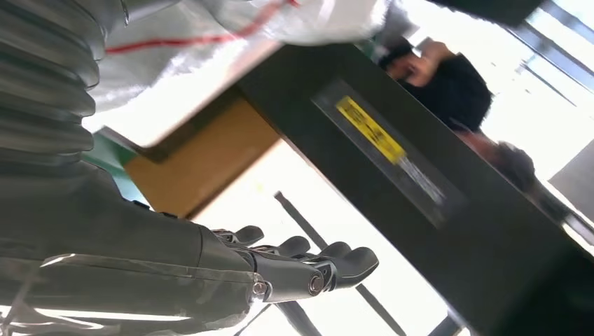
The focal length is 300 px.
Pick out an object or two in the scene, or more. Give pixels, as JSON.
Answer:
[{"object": "package", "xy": [246, 29]}]

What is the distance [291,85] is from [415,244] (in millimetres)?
241

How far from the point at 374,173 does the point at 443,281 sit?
0.13 meters

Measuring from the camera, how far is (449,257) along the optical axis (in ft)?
1.02

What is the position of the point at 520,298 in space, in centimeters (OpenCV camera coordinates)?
(22.2, 12.6, 29.5)

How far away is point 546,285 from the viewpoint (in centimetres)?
29.4

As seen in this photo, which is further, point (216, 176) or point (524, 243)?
point (216, 176)

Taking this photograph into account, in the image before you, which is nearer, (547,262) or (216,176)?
(547,262)

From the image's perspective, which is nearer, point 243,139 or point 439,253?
point 439,253

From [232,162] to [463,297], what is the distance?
31.8 centimetres

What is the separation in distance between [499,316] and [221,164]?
0.37 meters

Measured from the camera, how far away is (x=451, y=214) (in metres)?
0.32

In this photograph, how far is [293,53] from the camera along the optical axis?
39.7cm

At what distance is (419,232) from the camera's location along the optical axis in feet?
1.05

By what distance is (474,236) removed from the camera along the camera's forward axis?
311 millimetres

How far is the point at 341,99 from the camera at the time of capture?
372 mm

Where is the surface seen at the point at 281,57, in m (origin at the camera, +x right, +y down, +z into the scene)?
(-0.019, -0.151, 0.398)

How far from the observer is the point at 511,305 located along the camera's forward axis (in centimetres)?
29.6
